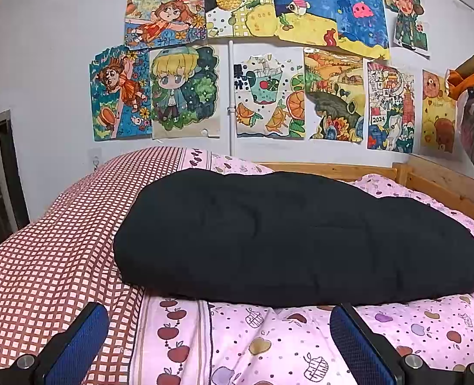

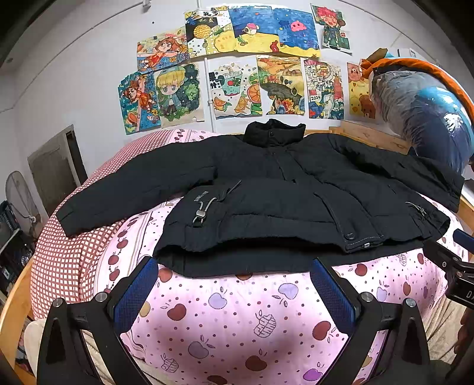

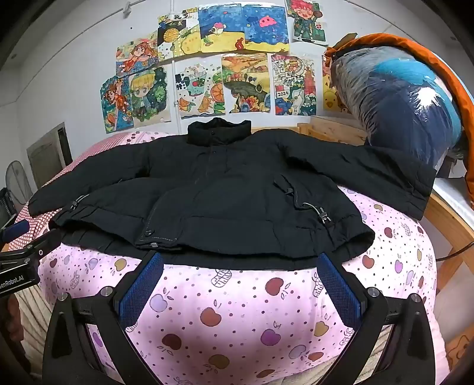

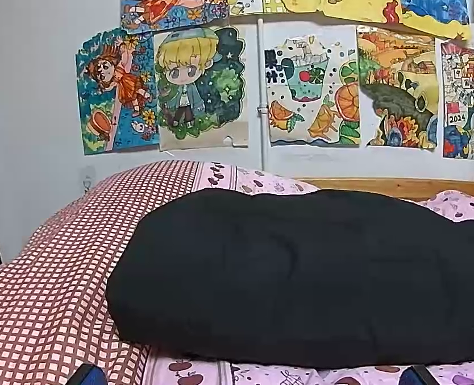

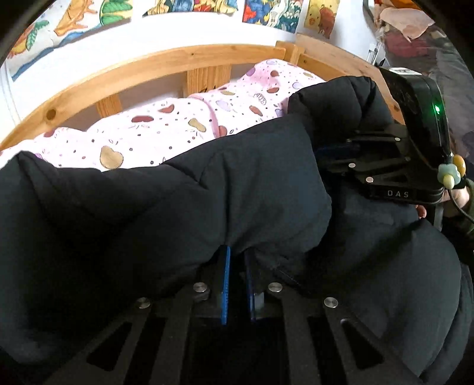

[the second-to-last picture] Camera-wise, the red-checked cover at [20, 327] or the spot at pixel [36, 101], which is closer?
the red-checked cover at [20, 327]

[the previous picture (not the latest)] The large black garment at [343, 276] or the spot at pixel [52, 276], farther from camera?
the spot at pixel [52, 276]

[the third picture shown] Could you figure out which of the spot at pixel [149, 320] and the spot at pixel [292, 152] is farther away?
the spot at pixel [292, 152]

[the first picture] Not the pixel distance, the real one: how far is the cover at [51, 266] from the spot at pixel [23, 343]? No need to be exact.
11 cm

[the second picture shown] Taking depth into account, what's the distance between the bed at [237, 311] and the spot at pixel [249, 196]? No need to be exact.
13 cm

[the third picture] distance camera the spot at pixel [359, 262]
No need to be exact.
17 cm

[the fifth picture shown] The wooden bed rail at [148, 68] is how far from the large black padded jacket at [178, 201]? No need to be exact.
30 cm

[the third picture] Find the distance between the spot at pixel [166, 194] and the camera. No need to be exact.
25 cm

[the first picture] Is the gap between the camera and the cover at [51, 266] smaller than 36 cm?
yes

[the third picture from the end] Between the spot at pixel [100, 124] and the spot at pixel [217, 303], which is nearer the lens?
the spot at pixel [217, 303]

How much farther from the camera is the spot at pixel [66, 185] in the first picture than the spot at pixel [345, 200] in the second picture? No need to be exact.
78 cm

